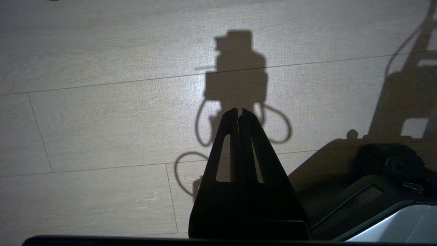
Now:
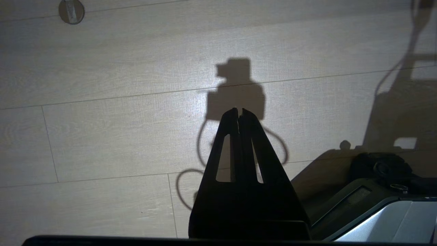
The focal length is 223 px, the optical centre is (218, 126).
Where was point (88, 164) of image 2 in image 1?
[82, 154]
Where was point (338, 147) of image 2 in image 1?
[344, 137]
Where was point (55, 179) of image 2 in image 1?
[49, 169]
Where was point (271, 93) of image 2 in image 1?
[275, 79]
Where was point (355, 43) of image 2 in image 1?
[370, 23]
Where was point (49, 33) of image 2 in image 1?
[28, 11]
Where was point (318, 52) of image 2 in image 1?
[328, 33]
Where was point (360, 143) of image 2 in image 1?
[367, 132]
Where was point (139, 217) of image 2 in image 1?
[137, 207]
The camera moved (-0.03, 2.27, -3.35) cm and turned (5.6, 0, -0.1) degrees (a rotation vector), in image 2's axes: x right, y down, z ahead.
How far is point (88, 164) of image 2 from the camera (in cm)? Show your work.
In image 1: (82, 154)
Lens distortion: small
Without the rotation = (82, 154) rotated by (-5.6, 0, 0.1) degrees = (80, 176)
Disparity in y = 176 - 164 = 12 px
Pixels from centre = 176 - 126 = 50 px
Depth = (focal length × move down - pixels from centre × move ahead) / disparity = (223 × 2.27 - 50 × (-3.35)) / 12 = (506.21 - (-167.5)) / 12 = 673.71 / 12 = 56.1 cm
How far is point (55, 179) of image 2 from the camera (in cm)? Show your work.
In image 1: (49, 169)
Lens distortion: small
Without the rotation = (49, 169) rotated by (-5.6, 0, 0.1) degrees = (45, 192)
Disparity in y = 192 - 179 = 13 px
Pixels from centre = 192 - 126 = 66 px
Depth = (focal length × move down - pixels from centre × move ahead) / disparity = (223 × 2.27 - 66 × (-3.35)) / 13 = (506.21 - (-221.1)) / 13 = 727.31 / 13 = 55.9 cm
